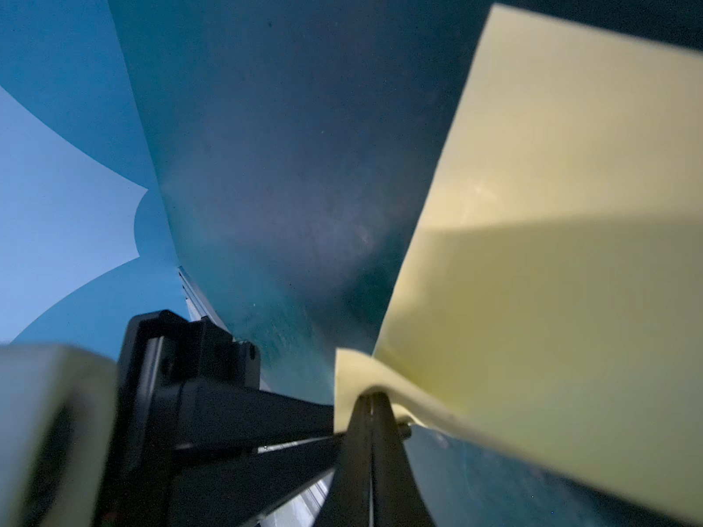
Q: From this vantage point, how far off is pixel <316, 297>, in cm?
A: Close to 16.6 cm.
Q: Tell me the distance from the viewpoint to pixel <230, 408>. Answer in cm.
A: It's about 9.9 cm away.
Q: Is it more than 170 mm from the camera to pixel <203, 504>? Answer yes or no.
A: No
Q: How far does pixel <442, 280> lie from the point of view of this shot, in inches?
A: Approximately 3.5 in.
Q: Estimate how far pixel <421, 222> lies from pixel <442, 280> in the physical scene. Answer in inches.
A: I get 0.7 in.
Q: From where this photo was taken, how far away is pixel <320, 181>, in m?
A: Approximately 0.129 m.
